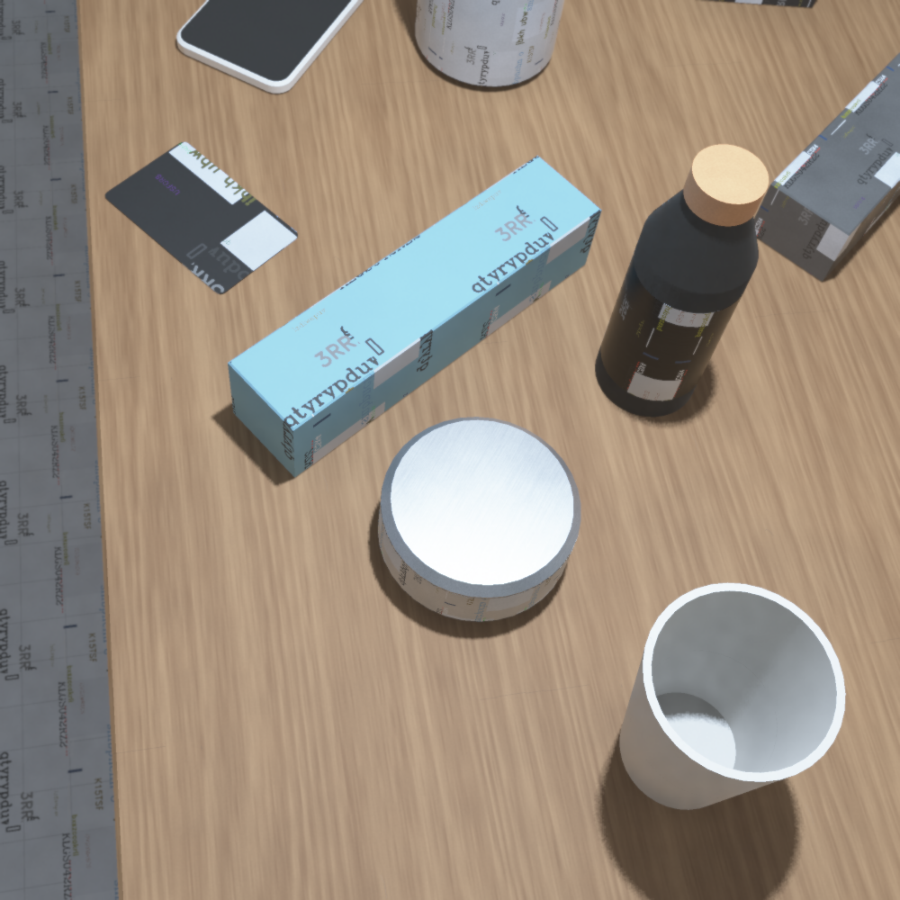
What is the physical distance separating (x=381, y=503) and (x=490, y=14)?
275 mm

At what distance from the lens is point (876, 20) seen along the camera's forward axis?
73.6cm

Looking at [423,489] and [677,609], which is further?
[423,489]

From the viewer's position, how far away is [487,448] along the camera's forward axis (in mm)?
527

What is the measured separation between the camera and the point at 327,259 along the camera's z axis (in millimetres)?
611

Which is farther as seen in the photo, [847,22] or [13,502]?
[13,502]

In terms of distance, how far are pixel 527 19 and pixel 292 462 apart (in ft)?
0.887

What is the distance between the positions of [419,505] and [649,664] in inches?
4.98

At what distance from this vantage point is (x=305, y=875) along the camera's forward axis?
1.538 ft

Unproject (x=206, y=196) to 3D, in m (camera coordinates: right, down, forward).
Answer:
(-0.123, -0.128, 0.622)

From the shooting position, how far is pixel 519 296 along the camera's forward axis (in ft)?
1.937

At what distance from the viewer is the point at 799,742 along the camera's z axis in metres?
0.444

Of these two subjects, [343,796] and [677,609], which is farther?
[343,796]

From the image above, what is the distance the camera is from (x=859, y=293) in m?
0.632

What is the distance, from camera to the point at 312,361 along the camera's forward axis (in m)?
0.530

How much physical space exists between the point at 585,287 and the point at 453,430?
133 mm

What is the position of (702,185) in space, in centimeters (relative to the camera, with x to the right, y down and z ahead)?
(9.6, -10.0, 46.8)
